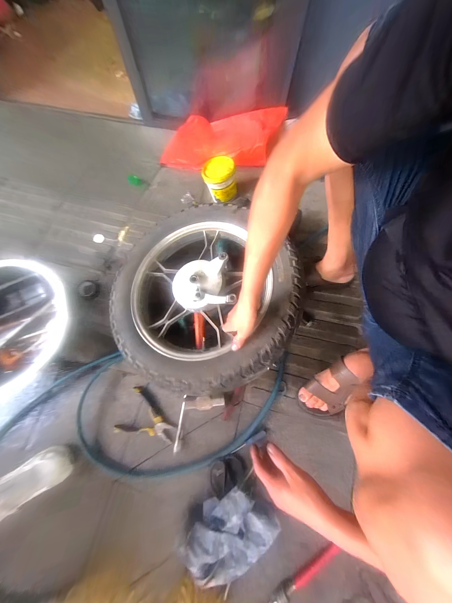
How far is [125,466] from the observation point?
55.5 cm

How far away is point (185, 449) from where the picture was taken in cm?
55.5

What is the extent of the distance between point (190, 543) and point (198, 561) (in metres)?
0.032

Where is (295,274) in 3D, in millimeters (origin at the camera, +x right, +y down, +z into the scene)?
(174, -67, 500)

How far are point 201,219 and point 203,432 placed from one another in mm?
640

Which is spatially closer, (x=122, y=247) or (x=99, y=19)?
(x=122, y=247)

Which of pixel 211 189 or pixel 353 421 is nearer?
pixel 353 421

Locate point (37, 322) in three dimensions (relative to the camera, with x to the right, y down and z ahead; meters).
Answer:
(-0.604, 0.067, 0.642)

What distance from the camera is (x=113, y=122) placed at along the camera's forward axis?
1.062 metres

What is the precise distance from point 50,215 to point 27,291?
355 millimetres

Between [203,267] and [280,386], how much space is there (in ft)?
1.349

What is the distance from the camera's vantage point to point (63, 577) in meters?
0.476

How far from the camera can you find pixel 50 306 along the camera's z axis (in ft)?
2.130

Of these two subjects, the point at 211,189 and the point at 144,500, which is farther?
the point at 211,189

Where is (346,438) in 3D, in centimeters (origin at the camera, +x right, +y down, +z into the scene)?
(31.2, 35.2, 51.6)

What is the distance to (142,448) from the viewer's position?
1.860 ft

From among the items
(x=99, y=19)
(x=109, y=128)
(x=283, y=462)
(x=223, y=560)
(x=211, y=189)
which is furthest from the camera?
(x=99, y=19)

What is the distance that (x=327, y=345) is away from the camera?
58.8cm

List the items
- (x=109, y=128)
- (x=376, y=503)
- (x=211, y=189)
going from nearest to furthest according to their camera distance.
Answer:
(x=376, y=503), (x=211, y=189), (x=109, y=128)

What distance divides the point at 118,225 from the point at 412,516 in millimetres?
989

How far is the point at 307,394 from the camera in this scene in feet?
1.730

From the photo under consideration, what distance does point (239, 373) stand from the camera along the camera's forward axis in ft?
1.493

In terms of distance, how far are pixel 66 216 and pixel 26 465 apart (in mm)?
830
